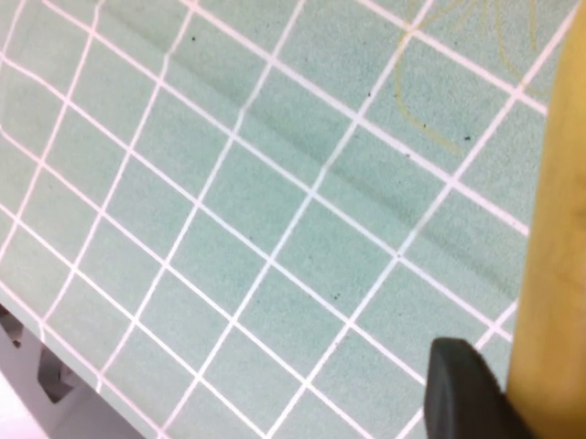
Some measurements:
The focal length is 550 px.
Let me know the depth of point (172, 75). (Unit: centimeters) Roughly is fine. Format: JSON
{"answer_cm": 27}
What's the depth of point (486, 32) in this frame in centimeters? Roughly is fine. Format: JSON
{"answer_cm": 21}
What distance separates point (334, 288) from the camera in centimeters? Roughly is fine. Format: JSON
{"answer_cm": 25}
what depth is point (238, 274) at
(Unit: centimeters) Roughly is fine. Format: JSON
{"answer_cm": 28}
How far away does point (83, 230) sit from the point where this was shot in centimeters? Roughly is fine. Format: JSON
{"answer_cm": 31}
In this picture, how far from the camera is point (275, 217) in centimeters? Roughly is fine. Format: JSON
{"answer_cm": 26}
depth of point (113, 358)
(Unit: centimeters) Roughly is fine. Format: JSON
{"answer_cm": 32}
